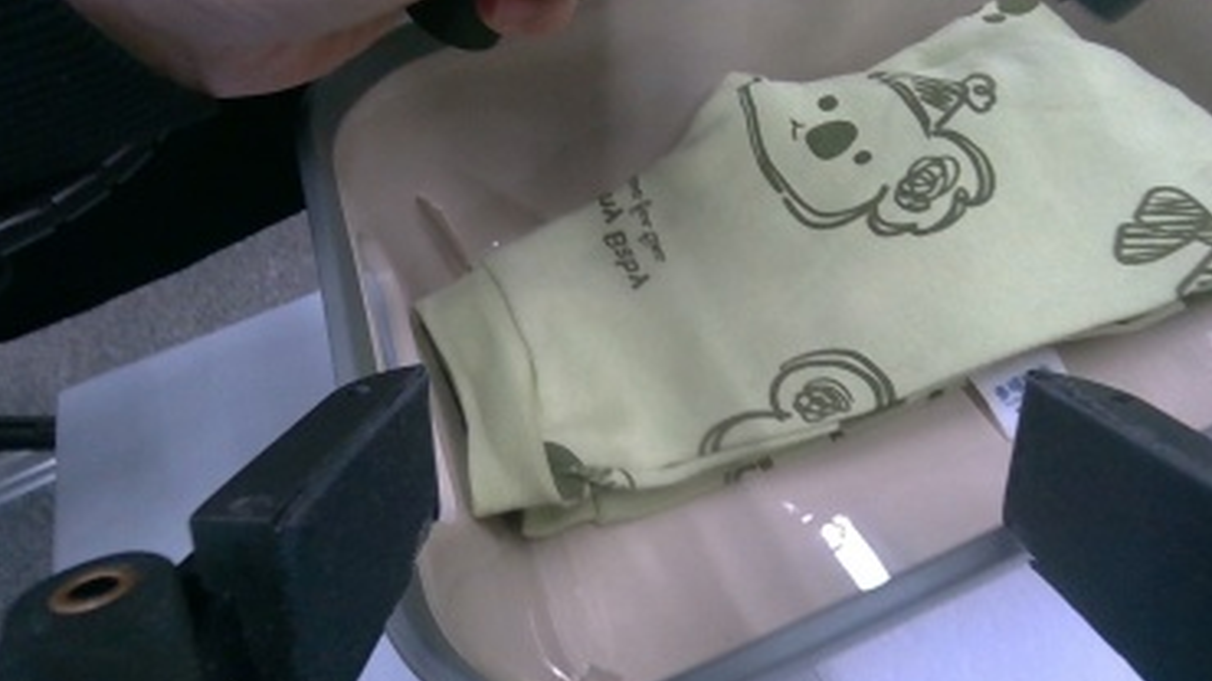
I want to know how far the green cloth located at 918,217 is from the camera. About 7.9 in
